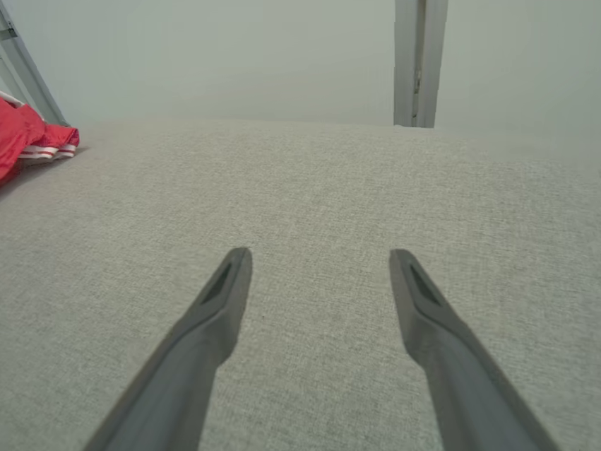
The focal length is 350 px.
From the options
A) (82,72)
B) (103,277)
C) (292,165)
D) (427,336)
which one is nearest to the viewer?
(427,336)

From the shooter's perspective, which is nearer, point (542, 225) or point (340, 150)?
point (542, 225)

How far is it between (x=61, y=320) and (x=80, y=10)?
2.839 feet

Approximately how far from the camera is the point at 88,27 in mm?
812

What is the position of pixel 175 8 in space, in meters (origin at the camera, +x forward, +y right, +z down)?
(0.704, -0.252, -0.437)

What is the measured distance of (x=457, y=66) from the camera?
1.884 feet

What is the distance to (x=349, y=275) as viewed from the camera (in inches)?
8.26

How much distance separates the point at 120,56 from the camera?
82.6 cm

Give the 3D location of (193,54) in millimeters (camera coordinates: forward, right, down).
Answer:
(751, -229, -367)

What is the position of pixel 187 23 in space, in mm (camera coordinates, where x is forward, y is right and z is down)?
(714, -230, -412)

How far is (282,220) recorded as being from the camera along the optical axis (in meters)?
0.26

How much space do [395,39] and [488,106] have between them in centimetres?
19.5

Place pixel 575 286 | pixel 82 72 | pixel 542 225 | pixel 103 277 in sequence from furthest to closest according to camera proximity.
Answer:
pixel 82 72 > pixel 103 277 > pixel 542 225 > pixel 575 286

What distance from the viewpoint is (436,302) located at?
0.276ft

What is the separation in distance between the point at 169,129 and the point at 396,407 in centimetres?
43.5

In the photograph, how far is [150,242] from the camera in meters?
0.27

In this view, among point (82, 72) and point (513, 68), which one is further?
point (82, 72)

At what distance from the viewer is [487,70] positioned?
0.56 m

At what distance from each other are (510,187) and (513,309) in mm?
116

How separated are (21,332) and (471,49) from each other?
66.3 cm

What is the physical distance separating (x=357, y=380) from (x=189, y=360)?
0.368 ft

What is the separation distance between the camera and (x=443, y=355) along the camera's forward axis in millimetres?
71

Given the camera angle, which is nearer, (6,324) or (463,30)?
(6,324)
